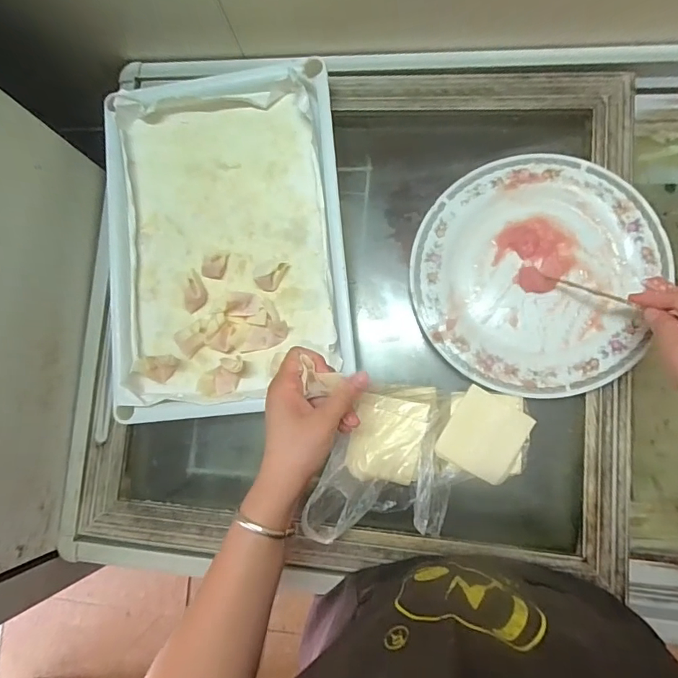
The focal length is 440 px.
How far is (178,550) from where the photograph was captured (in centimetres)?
50.0

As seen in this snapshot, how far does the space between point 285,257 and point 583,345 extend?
0.328 m

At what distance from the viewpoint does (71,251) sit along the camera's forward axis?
527 millimetres

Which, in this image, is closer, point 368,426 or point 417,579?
point 417,579

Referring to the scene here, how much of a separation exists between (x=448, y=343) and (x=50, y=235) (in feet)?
1.493

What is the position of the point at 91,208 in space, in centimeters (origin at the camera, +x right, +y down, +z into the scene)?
(-30.6, -16.1, 55.0)

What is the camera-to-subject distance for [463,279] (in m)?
0.479

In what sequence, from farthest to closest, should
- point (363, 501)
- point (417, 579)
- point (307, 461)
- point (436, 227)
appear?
point (436, 227) > point (363, 501) > point (307, 461) > point (417, 579)

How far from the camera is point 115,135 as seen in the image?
1.742 feet

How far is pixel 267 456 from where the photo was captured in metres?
0.356

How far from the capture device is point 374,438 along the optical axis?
1.421 ft

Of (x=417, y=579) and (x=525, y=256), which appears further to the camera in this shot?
(x=525, y=256)

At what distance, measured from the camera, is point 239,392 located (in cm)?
48.7

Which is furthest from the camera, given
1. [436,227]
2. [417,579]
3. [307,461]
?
[436,227]

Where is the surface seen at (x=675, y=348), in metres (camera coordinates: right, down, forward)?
(0.268, 0.007, 0.355)

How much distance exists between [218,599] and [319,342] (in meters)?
0.251

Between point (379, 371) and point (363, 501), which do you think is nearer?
point (363, 501)

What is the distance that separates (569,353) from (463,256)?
0.482 ft

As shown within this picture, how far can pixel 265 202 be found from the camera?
511 millimetres

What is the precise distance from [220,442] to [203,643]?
1.030 feet

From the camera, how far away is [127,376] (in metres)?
0.481

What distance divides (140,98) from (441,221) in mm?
378

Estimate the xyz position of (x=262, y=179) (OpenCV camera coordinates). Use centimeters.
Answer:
(-8.9, -18.5, 51.4)
